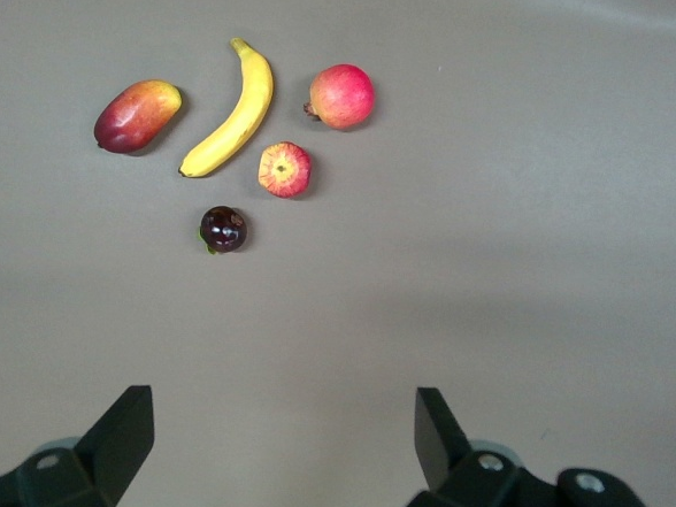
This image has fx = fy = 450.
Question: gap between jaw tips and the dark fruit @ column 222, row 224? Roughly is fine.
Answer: approximately 42 cm

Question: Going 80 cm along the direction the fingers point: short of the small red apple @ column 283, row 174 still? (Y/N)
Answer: N

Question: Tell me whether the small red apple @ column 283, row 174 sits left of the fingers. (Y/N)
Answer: Y

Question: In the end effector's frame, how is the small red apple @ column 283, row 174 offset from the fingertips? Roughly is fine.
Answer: left 2 cm / up 11 cm / forward 39 cm

